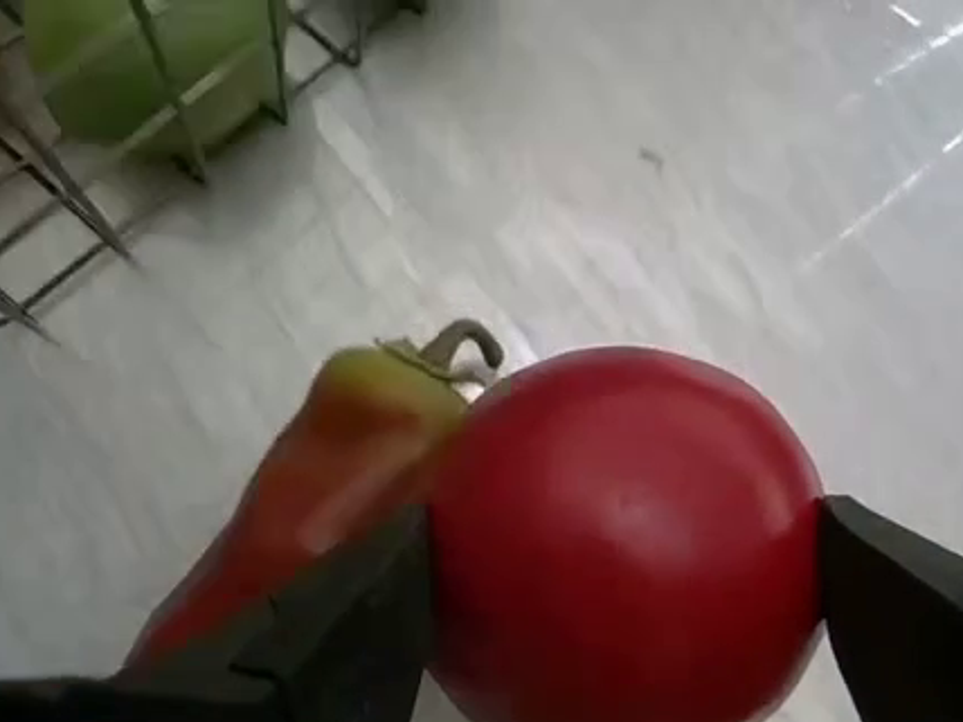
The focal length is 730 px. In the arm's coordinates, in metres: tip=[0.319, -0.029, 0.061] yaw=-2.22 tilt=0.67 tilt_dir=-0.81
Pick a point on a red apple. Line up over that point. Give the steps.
Red apple: pixel (619, 552)
Where the gripper would land: (629, 533)
Gap right in the picture ≈ -0.005 m
Gap up in the picture ≈ -0.005 m
Picture right, in the arm's axes = (cos(yaw), sin(yaw)) = (cos(-2.22), sin(-2.22)) = (-0.605, -0.797)
Picture up, in the arm's axes = (-sin(yaw), cos(yaw)) = (0.797, -0.605)
Move = gap right × picture right + gap up × picture up = -0.005 × (-0.605, -0.797) + (-0.005) × (0.797, -0.605) = (-0.001, 0.007) m
Target = tip + move = (0.319, -0.029) + (-0.001, 0.007) = (0.318, -0.022) m
Length of the move = √((-0.001)² + 0.007²) = 0.007 m
Already lined up (within 0.02 m)? 0.007 < 0.02, so yes
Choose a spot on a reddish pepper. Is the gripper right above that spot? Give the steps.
Reddish pepper: pixel (289, 507)
Where the gripper would land: (629, 533)
Gap right in the picture ≈ -0.056 m
Gap up in the picture ≈ 0.008 m
Picture right, in the arm's axes = (cos(yaw), sin(yaw)) = (cos(-2.22), sin(-2.22)) = (-0.605, -0.797)
Picture up, in the arm's axes = (-sin(yaw), cos(yaw)) = (0.797, -0.605)
Move = gap right × picture right + gap up × picture up = -0.056 × (-0.605, -0.797) + 0.008 × (0.797, -0.605) = (0.040, 0.040) m
Target = tip + move = (0.319, -0.029) + (0.040, 0.040) = (0.359, 0.011) m
Length of the move = √(0.040² + 0.040²) = 0.057 m
Lined up (within 0.02 m)? 0.057 ≥ 0.02, so no
